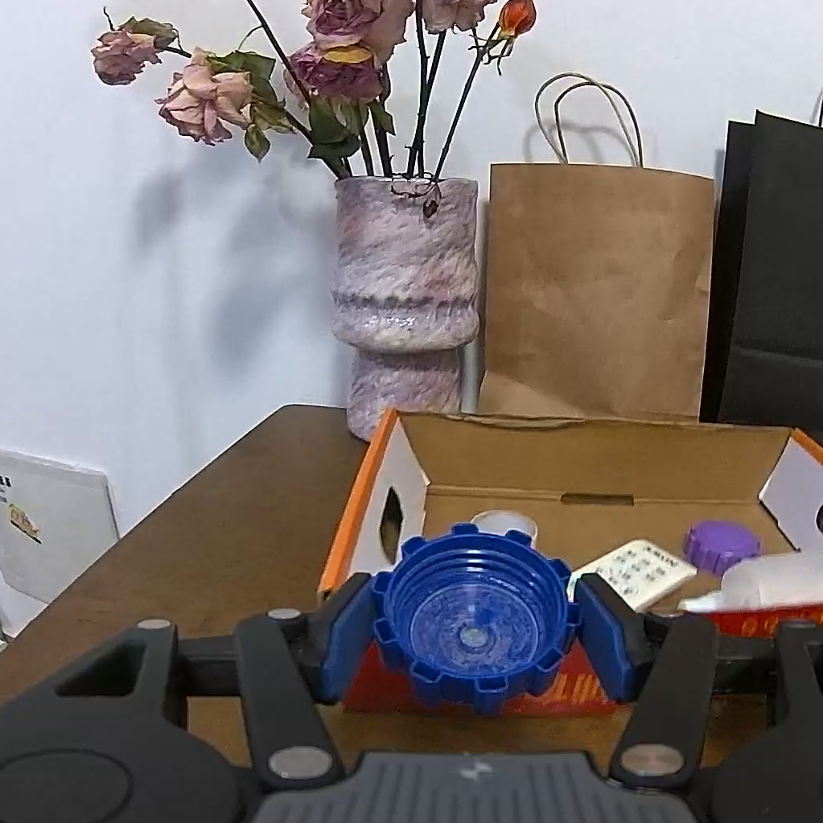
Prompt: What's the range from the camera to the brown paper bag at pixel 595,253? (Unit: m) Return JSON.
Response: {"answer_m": 0.501}

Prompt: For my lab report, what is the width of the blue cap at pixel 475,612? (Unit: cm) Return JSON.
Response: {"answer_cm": 4.8}

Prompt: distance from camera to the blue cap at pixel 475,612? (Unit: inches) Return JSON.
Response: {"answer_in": 5.9}

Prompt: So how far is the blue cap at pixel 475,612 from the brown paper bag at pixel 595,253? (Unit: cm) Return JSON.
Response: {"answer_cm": 42.0}

